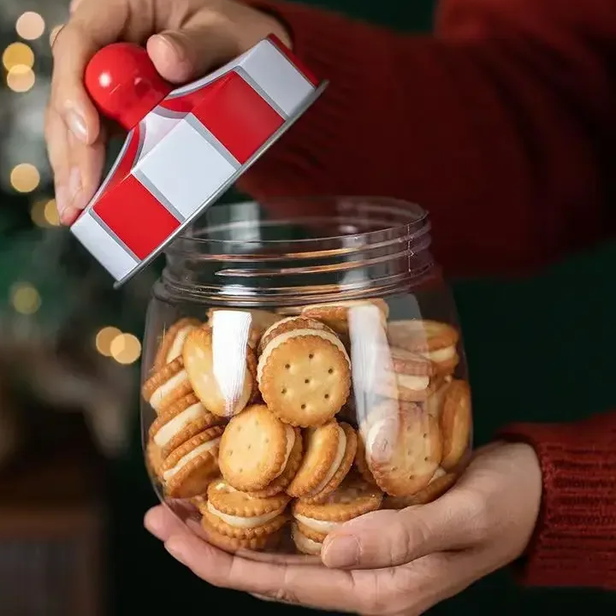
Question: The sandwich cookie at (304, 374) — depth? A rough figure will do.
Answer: About 19 in.

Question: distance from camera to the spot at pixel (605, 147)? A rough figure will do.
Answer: About 31 in.

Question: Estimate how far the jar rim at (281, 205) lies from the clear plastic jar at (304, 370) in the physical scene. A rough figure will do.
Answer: About 6 in.

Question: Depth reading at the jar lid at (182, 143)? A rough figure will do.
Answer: About 18 in.

